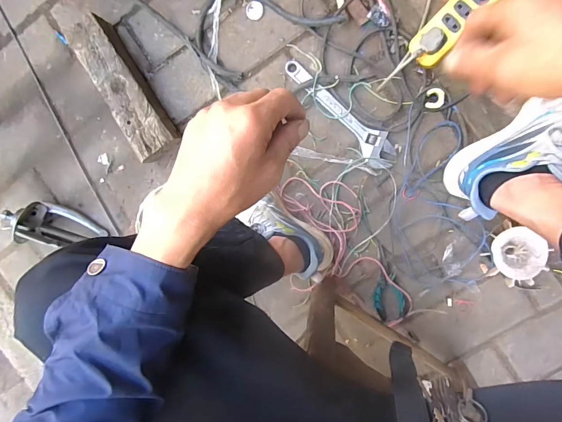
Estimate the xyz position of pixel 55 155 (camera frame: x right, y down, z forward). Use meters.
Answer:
(-0.521, -0.128, 0.819)

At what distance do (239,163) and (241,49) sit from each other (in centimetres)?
57.4

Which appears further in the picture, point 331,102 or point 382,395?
point 331,102

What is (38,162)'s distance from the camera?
837 millimetres

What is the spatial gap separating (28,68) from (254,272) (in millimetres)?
725

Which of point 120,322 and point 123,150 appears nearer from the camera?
point 120,322

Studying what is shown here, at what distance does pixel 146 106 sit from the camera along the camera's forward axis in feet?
2.344

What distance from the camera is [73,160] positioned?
2.677 ft

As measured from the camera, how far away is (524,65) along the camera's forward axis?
9.62 inches

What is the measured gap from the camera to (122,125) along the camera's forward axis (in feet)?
2.387

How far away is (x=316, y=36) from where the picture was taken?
2.380ft

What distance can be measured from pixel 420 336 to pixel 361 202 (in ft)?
1.059

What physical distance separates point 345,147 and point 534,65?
0.508m

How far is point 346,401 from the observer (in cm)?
38.0

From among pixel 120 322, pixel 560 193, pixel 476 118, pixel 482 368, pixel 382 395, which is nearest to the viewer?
pixel 120 322

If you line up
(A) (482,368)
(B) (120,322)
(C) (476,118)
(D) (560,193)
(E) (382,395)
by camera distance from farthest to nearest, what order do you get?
(A) (482,368) > (C) (476,118) > (D) (560,193) > (E) (382,395) > (B) (120,322)

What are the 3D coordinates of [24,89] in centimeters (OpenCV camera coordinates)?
(-58.1, -27.5, 80.4)

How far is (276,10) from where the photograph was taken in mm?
730

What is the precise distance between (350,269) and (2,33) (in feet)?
3.099

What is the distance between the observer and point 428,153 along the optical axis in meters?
0.735

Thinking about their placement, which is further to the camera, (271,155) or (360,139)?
(360,139)

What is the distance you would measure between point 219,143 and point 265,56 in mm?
556

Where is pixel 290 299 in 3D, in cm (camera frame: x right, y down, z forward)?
(2.2, 19.9, 80.2)
